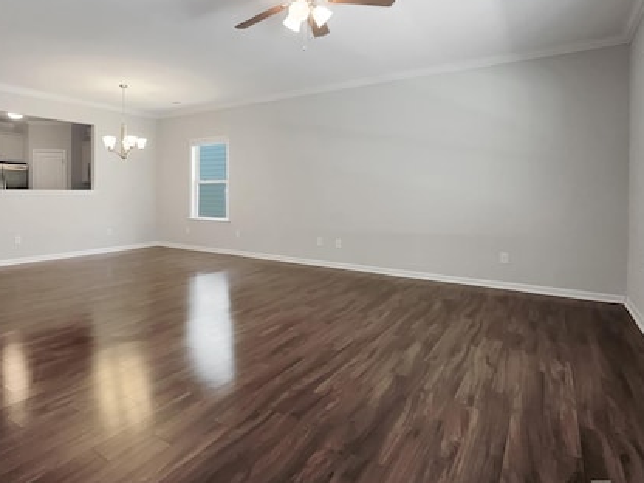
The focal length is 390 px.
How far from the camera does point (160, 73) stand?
4.72 m

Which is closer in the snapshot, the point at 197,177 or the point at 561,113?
the point at 561,113

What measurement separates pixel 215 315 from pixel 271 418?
5.66 ft

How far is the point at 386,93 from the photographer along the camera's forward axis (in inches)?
216

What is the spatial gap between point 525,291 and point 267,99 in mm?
4507

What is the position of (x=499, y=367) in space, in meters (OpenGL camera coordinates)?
(1.10, -0.79, -2.91)

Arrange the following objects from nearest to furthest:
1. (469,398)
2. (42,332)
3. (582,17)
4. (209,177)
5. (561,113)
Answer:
(469,398) < (42,332) < (582,17) < (561,113) < (209,177)

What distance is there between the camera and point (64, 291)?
163 inches

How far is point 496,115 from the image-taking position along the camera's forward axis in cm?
491

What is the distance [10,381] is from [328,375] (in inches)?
76.7

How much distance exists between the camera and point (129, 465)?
1632 millimetres

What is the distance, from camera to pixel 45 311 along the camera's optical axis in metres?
3.43

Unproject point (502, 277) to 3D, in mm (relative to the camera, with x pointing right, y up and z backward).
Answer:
(2025, -374, -5113)

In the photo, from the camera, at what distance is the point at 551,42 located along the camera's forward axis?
438 centimetres

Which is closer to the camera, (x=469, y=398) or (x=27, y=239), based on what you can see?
(x=469, y=398)

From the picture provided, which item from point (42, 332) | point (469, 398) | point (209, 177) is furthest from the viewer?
point (209, 177)

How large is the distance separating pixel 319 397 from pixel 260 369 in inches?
18.3

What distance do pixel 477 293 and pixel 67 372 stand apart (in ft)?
13.6

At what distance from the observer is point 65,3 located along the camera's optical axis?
9.02 ft

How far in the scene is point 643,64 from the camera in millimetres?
3688

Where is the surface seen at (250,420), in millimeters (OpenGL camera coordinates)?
(-387, -886, -2051)

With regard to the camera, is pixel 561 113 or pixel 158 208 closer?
pixel 561 113

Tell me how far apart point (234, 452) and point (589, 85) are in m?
4.88
